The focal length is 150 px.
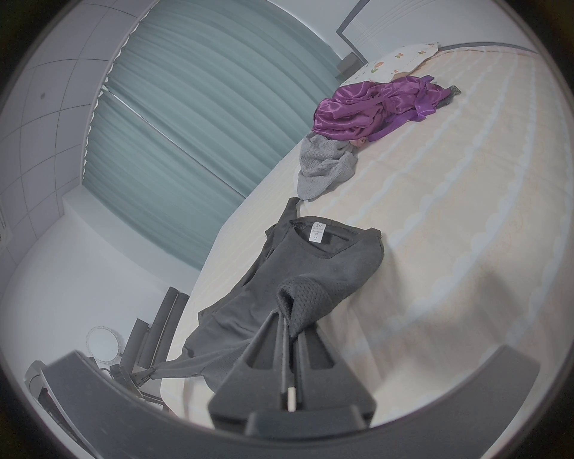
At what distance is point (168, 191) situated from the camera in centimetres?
156.6

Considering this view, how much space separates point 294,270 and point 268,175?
3.536ft

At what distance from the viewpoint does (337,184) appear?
1.050 ft

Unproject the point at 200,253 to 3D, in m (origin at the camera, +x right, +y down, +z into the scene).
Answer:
(-1.311, 0.364, 2.165)

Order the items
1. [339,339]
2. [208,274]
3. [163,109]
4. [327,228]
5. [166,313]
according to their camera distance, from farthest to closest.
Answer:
[166,313] > [163,109] > [208,274] > [327,228] > [339,339]

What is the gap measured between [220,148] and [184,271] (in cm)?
197.1

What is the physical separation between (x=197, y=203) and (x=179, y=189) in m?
0.271

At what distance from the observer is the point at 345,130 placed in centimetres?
28.0

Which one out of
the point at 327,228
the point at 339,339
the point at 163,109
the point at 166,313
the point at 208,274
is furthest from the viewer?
the point at 166,313

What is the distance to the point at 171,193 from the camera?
1.579 m

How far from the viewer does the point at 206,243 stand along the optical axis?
204.9 cm

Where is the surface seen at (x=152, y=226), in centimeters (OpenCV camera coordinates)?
(-196.4, -5.3, 182.3)

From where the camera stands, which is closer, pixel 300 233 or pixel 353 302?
pixel 353 302

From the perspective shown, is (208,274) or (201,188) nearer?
(208,274)

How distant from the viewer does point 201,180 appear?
1538mm

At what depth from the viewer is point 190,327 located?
51.3 cm

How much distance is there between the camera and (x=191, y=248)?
2.098 metres

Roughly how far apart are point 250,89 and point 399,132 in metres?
1.441

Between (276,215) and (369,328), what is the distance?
407mm

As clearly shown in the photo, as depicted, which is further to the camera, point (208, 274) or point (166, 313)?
point (166, 313)

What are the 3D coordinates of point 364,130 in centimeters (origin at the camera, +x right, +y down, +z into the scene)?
(16.8, -21.6, 27.8)

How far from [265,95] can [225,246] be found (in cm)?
133.8

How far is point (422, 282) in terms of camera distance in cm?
11.1
